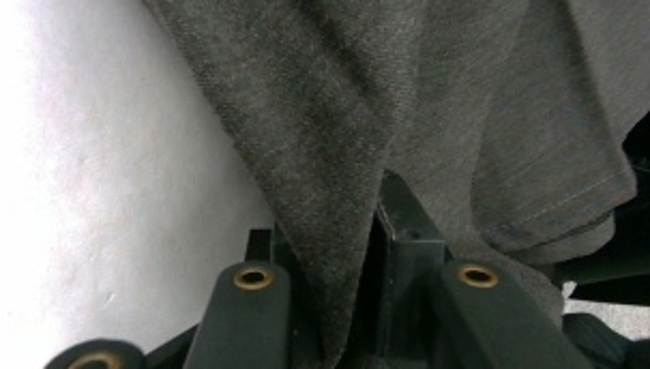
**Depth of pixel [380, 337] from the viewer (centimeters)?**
8.0 cm

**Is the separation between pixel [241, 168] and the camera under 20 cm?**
yes

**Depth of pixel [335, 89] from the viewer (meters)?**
0.094 m

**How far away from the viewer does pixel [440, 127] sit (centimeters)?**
15.9 cm

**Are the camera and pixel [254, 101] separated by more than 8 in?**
no

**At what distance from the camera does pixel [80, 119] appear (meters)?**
0.122 m

